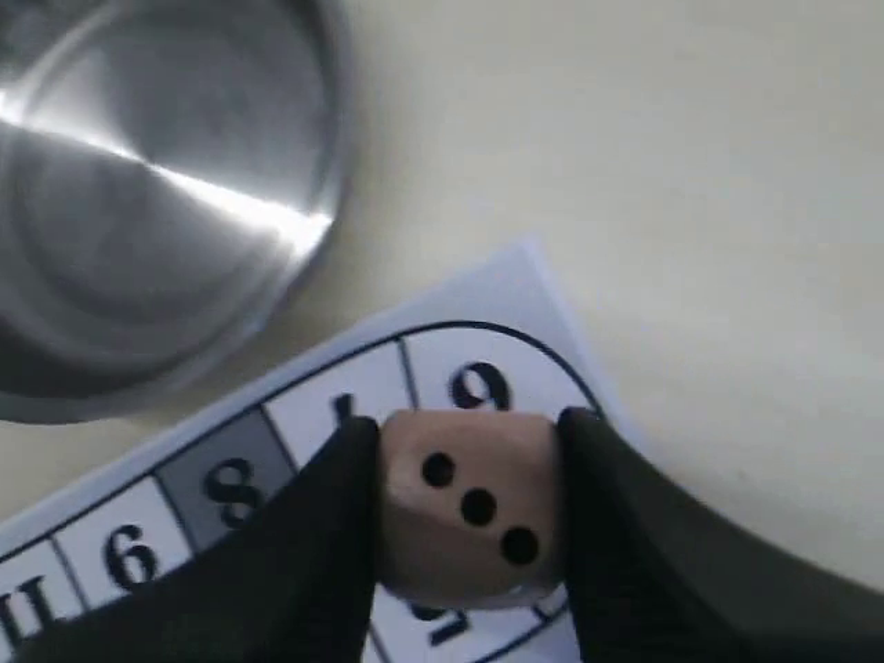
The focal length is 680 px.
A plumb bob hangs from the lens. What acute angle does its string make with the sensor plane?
about 82°
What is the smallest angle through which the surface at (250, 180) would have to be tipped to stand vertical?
about 88°
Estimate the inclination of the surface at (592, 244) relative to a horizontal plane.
about 0°
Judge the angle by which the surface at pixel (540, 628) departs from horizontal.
about 0°
